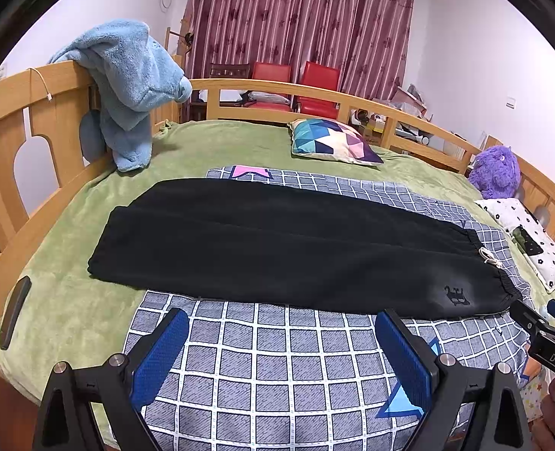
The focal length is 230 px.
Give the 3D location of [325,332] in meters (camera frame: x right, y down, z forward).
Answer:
(0.065, 0.143, 0.287)

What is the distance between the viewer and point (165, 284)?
0.306 metres

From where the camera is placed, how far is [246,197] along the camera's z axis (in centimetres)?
51.2

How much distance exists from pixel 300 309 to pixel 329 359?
85mm

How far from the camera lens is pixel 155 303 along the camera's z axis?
28.3 cm

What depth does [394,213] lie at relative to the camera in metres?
0.558

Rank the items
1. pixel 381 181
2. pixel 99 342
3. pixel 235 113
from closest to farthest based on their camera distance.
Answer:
pixel 99 342 → pixel 381 181 → pixel 235 113

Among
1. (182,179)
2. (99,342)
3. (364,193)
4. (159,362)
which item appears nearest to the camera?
(159,362)

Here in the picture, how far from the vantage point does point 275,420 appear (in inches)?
7.27

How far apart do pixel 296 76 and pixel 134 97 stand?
1957mm

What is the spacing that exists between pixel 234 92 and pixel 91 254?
1875 mm

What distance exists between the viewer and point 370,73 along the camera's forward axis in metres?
1.994

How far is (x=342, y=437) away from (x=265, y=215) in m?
0.406

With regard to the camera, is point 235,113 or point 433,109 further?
point 433,109

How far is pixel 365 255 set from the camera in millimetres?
388

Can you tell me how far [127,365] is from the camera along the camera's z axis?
0.058 m

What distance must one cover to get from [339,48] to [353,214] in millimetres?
2275

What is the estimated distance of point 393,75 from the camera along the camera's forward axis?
6.491ft

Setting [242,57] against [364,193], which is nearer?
[364,193]

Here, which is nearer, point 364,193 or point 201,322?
point 201,322

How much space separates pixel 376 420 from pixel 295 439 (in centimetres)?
10.1

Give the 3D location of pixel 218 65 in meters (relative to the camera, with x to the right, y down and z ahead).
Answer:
(-0.600, -1.634, 1.906)

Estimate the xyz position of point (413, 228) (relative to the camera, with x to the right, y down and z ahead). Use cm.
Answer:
(34.5, 0.1, 52.4)
